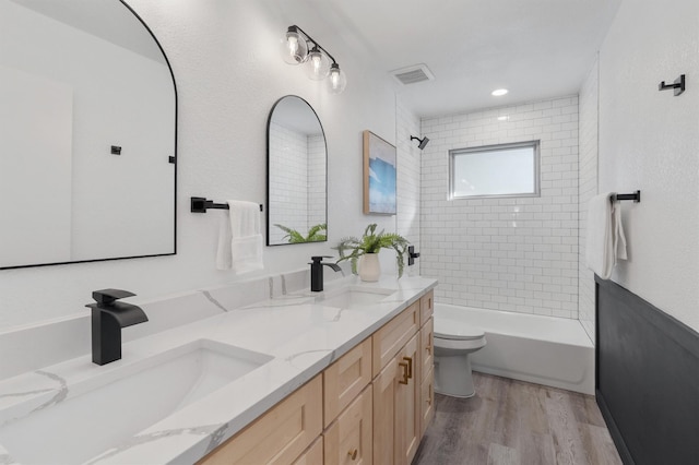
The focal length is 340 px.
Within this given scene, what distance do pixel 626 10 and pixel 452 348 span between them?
2222 millimetres

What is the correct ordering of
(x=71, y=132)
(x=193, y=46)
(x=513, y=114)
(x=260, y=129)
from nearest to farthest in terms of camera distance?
(x=71, y=132) < (x=193, y=46) < (x=260, y=129) < (x=513, y=114)

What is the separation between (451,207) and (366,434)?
2.89 meters

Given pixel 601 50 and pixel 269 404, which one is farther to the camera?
pixel 601 50

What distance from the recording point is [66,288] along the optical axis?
895 millimetres

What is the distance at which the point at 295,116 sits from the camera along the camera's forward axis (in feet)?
5.72

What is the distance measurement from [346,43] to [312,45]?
431 millimetres

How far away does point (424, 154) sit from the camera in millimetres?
3785

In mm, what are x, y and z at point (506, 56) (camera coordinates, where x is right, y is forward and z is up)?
(1110, 2420, 1249)

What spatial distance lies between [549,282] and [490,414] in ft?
5.20

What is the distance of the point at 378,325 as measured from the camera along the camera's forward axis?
3.96ft

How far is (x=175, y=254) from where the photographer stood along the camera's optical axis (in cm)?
116

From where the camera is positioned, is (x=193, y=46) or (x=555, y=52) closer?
(x=193, y=46)

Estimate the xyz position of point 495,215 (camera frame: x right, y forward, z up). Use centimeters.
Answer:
(148, 348, 17)

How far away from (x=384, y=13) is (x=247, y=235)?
1.52 meters

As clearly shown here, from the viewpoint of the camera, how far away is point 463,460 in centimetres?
182

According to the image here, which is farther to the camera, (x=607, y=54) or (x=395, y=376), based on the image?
(x=607, y=54)

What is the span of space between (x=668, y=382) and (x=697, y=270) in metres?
0.51

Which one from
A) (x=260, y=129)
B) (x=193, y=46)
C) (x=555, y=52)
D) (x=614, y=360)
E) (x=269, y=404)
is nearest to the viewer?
(x=269, y=404)

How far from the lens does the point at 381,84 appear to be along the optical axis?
2736mm

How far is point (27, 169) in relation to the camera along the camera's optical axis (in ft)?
2.67

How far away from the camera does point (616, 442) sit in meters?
1.91

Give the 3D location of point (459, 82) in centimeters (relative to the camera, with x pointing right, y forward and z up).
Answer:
(91, 284, 125)
